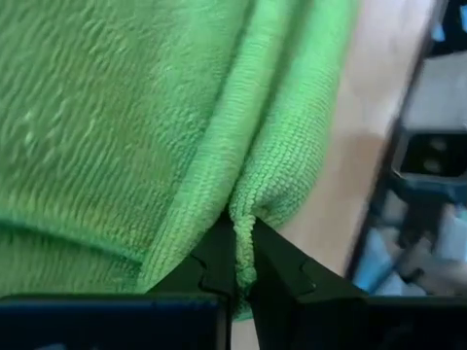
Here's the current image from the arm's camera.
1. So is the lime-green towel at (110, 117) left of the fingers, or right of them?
Left.
